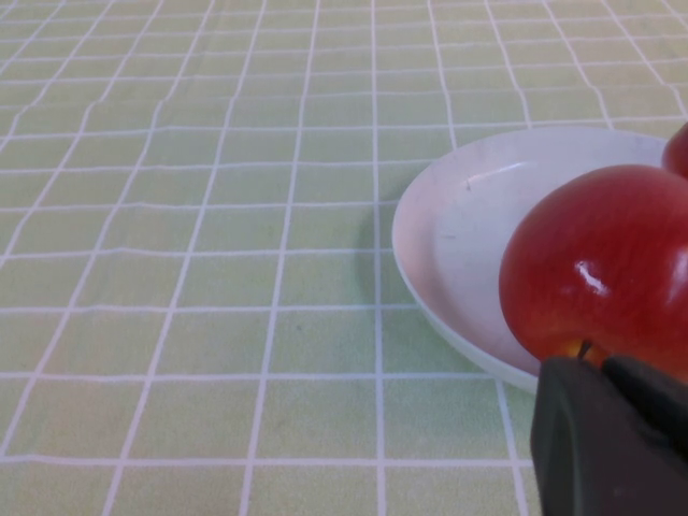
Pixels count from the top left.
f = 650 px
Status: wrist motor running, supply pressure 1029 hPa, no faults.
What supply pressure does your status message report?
The reported supply pressure is 1029 hPa.
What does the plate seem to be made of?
It seems to be made of a smooth, hard material such as ceramic or plastic.
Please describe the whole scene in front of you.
A shiny red apple sits on a white plate on the right, with part of another red object at the right edge. The surface below is pale green with a grid of white lines, and its left side is empty. Part of my gripper shows at the lower right.
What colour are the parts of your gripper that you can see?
The visible parts of my gripper are dark grey or black.
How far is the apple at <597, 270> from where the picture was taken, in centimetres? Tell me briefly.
Around 21.6 cm.
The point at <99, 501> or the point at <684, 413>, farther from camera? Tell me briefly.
That's the point at <99, 501>.
